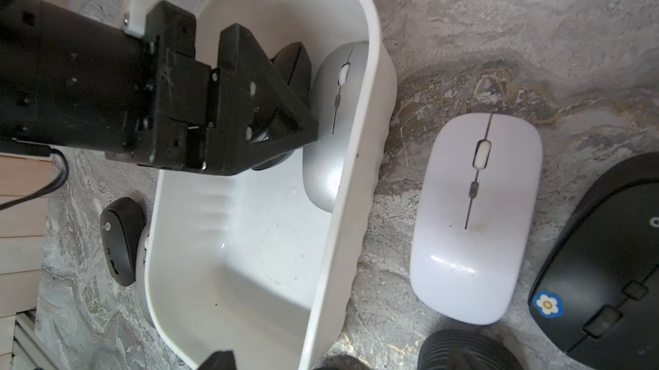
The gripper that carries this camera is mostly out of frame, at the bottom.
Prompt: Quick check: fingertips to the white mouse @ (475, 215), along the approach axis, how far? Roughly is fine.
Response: about 0.07 meters

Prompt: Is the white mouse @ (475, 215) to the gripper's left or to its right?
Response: right

